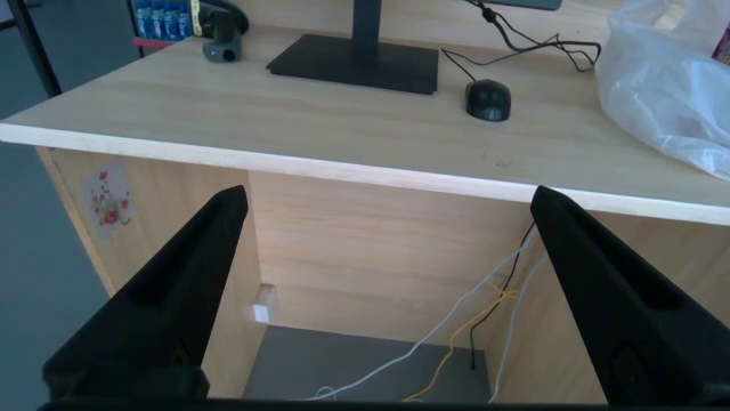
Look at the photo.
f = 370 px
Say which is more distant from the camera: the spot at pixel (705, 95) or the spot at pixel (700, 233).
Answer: The spot at pixel (700, 233)
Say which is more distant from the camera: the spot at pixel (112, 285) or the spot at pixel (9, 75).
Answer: The spot at pixel (9, 75)
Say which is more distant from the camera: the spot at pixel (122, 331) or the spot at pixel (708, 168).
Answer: The spot at pixel (708, 168)
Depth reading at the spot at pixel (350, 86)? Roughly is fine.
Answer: 0.47 meters
